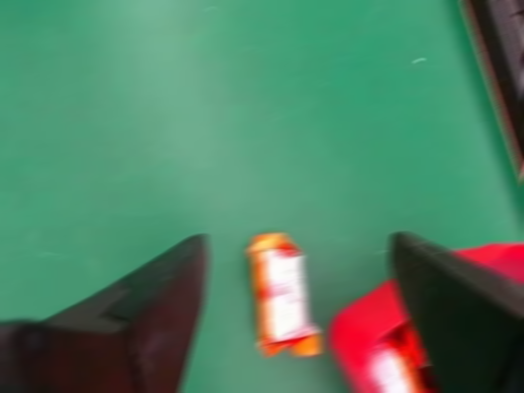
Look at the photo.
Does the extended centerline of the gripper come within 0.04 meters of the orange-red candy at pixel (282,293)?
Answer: nope
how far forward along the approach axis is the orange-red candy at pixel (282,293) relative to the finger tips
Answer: 0.08 meters
